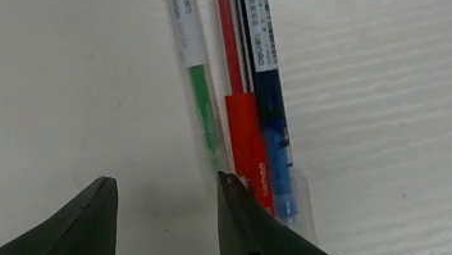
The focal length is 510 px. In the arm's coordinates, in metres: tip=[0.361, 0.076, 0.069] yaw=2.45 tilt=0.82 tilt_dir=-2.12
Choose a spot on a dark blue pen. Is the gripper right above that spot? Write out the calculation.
Dark blue pen: pixel (259, 40)
Spot straight below the gripper: (187, 164)
Error right in the image ~ 0.027 m
Error up in the image ~ 0.044 m
Image right, in the arm's axes = (cos(yaw), sin(yaw)) = (cos(2.45), sin(2.45)) = (-0.770, 0.638)
Image up, in the arm's axes = (-sin(yaw), cos(yaw)) = (-0.638, -0.770)
Move = error right * image right + error up * image up = 0.027 * (-0.770, 0.638) + 0.044 * (-0.638, -0.770) = (-0.049, -0.017) m
New position = tip + move = (0.361, 0.076) + (-0.049, -0.017) = (0.312, 0.059) m
Length of the move = sqrt((-0.049)**2 + (-0.017)**2) = 0.052 m
Lined up (within 0.02 m)? 0.052 >= 0.02, so no
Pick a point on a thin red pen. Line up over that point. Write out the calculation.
Thin red pen: pixel (227, 14)
Spot straight below the gripper: (187, 164)
Error right in the image ~ 0.016 m
Error up in the image ~ 0.053 m
Image right, in the arm's axes = (cos(yaw), sin(yaw)) = (cos(2.45), sin(2.45)) = (-0.770, 0.638)
Image up, in the arm's axes = (-sin(yaw), cos(yaw)) = (-0.638, -0.770)
Move = error right * image right + error up * image up = 0.016 * (-0.770, 0.638) + 0.053 * (-0.638, -0.770) = (-0.046, -0.031) m
New position = tip + move = (0.361, 0.076) + (-0.046, -0.031) = (0.315, 0.045) m
Length of the move = sqrt((-0.046)**2 + (-0.031)**2) = 0.055 m
Lined up already (within 0.02 m)? 0.055 >= 0.02, so no
